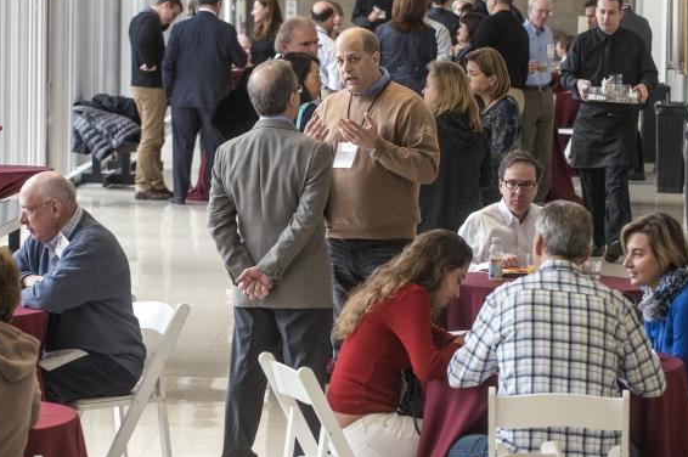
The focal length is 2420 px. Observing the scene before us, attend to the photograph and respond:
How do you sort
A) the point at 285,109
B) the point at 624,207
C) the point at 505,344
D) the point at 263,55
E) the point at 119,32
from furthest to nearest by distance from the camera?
1. the point at 119,32
2. the point at 263,55
3. the point at 624,207
4. the point at 285,109
5. the point at 505,344

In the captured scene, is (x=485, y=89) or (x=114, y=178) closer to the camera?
(x=485, y=89)

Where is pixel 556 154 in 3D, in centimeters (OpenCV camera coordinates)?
(147, -51, 1673)

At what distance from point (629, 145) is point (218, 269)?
2.74m

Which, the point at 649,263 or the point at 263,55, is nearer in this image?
the point at 649,263

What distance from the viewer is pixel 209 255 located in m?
16.1

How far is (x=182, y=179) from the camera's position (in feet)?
64.7

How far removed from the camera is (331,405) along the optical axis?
6.92 m

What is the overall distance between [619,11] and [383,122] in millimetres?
6893

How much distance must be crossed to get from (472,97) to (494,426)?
5.28 meters

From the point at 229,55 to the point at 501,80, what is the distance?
278 inches

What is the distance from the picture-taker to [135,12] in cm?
2712

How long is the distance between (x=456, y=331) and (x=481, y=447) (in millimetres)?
2068

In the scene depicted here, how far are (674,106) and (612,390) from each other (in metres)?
16.2

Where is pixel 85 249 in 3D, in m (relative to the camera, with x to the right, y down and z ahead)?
(-0.81, 0.07, 7.56)

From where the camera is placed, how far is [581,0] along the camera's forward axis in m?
41.3

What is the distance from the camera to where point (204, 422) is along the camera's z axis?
963 cm

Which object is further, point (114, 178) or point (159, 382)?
point (114, 178)

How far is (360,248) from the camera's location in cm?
891

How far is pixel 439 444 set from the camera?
6.51 meters

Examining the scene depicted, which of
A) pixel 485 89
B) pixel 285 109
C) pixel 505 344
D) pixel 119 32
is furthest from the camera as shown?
pixel 119 32

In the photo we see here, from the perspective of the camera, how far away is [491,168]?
1171cm

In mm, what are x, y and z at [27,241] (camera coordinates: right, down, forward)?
(-1052, 42, 8024)
